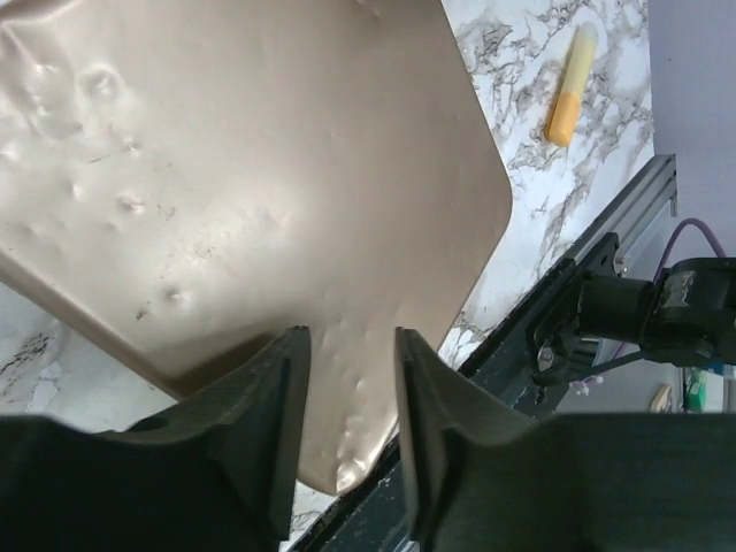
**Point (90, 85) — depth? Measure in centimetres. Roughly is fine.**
10 centimetres.

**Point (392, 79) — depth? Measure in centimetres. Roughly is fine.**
17 centimetres.

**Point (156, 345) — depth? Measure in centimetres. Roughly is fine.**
12 centimetres.

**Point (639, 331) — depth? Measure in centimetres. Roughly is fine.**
40 centimetres.

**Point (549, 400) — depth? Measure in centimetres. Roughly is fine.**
45 centimetres.

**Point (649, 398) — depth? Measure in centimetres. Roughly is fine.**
70 centimetres.

